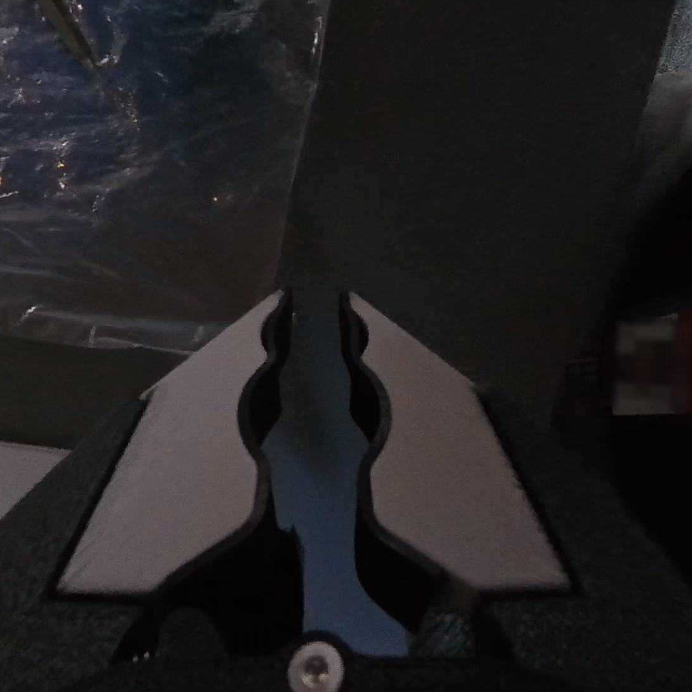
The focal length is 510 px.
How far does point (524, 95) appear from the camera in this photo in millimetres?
178

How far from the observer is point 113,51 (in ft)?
0.564

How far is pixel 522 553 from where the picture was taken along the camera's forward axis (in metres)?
0.069

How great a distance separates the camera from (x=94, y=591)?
0.062 meters

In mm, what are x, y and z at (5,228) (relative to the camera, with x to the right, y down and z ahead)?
(-111, -38, 159)

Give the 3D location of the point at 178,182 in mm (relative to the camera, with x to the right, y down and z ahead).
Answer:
(-56, -54, 165)

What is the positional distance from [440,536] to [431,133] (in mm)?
144

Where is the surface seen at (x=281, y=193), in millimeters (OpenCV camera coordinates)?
(-22, -50, 167)

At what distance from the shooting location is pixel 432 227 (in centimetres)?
16.8

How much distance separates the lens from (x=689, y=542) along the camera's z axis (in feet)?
0.785

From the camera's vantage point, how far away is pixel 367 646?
5.71 inches

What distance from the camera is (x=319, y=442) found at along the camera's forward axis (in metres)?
0.154

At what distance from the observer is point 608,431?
0.282 m
